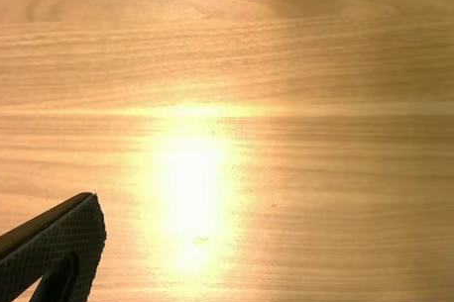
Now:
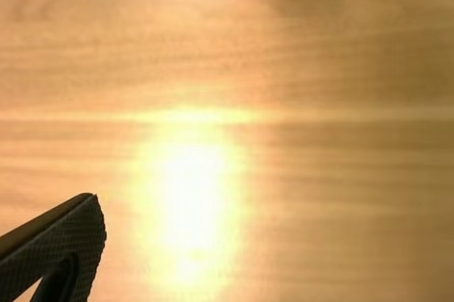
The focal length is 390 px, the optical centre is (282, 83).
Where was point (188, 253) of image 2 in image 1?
[193, 241]
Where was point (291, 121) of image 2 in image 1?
[290, 115]
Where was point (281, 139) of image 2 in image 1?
[280, 132]
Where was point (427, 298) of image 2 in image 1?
[418, 282]
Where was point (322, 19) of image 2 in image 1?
[319, 19]
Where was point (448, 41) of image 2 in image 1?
[438, 39]
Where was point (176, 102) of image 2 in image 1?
[181, 98]
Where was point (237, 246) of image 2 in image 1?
[238, 233]
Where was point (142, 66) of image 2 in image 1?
[148, 64]
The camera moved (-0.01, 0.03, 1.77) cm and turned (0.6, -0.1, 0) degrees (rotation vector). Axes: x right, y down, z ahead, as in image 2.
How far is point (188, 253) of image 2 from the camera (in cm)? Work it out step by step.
Same point in image 1: (193, 241)
Lens distortion: small
Without the rotation = (193, 241) rotated by (-0.6, 0.1, 0) degrees = (193, 246)
Parallax in y = 246 − 253 = -7 px, too small to triangulate
Depth ≈ 31.1 cm
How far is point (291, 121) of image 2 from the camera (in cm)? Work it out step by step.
Same point in image 1: (290, 115)
Lens distortion: small
Without the rotation = (290, 115) rotated by (-0.6, 0.1, 0) degrees = (291, 119)
Parallax in y = 119 − 121 = -2 px, too small to triangulate
Depth ≈ 31.7 cm
